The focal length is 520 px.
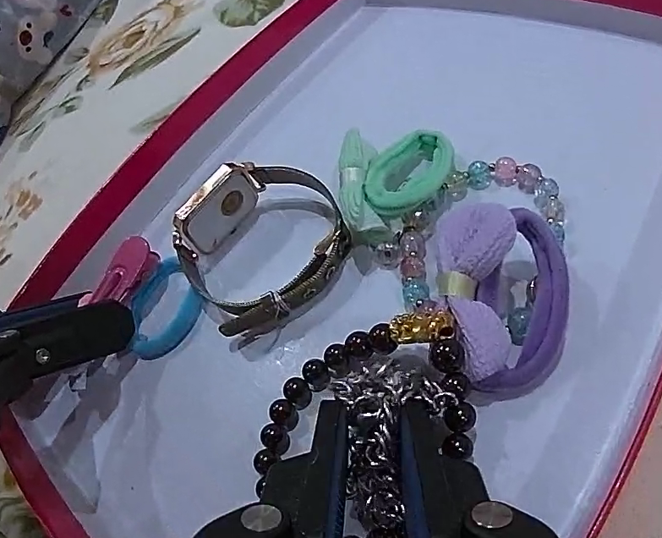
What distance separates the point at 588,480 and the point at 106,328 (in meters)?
0.156

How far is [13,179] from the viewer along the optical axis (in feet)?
1.352

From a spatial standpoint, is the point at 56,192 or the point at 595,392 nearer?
the point at 595,392

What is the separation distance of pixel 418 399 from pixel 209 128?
6.66 inches

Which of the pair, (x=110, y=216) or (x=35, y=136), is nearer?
(x=110, y=216)

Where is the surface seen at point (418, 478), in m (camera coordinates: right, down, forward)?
(0.016, 0.038, 0.088)

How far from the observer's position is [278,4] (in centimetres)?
35.8

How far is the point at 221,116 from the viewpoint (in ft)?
0.785

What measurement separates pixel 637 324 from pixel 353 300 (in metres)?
0.086

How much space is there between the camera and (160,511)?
0.144 m

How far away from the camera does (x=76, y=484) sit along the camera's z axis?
0.162m

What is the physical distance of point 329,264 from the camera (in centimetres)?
16.6

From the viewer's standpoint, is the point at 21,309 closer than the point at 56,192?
Yes

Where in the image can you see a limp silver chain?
(384, 420)

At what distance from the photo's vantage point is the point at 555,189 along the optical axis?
0.507 ft

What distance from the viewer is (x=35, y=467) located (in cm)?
15.2

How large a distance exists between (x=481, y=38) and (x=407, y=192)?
4.38 inches

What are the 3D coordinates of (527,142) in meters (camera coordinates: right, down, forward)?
(0.070, -0.046, 0.173)
